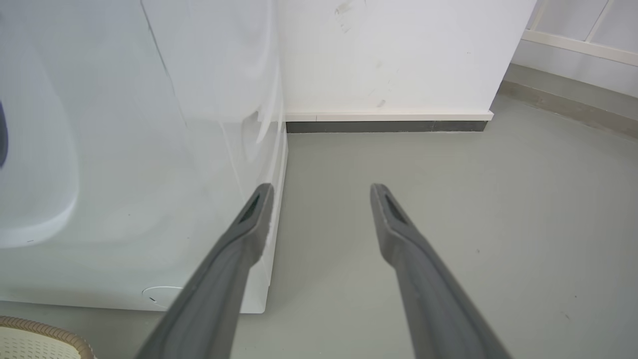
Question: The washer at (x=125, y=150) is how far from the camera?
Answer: Roughly 17.0 cm

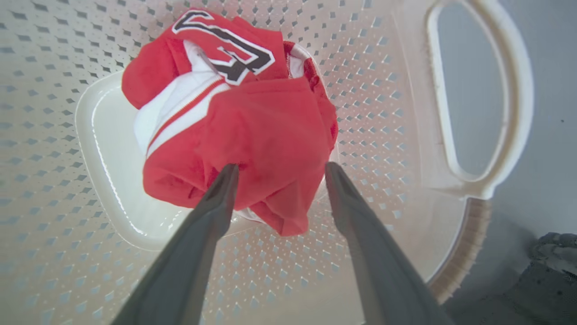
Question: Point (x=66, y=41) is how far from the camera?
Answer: Roughly 14.6 cm

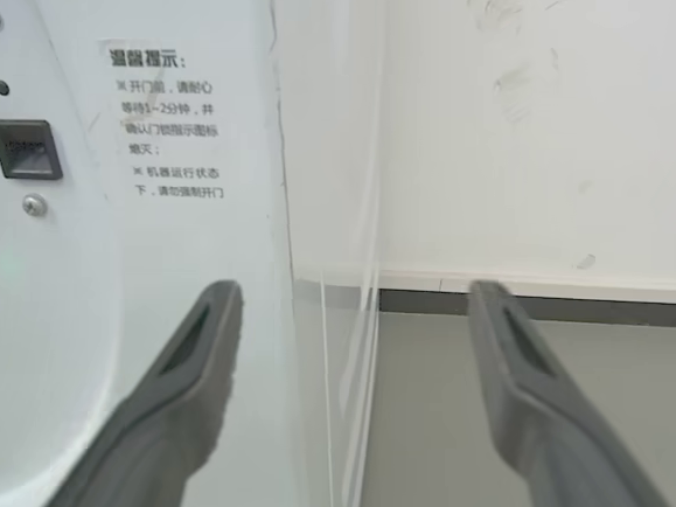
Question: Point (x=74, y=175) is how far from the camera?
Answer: Roughly 21.4 cm

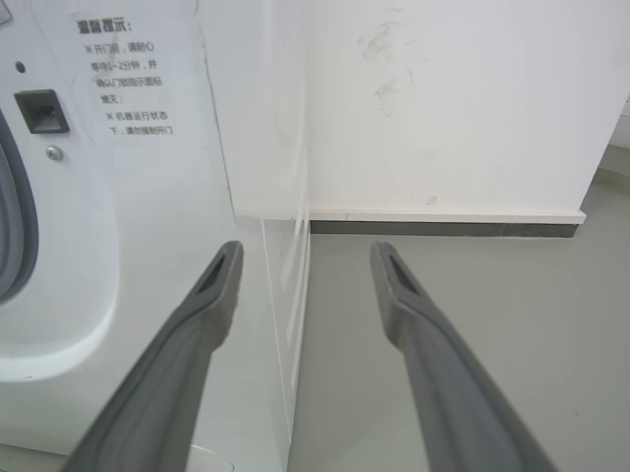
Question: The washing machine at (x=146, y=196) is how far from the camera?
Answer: Roughly 16.4 cm

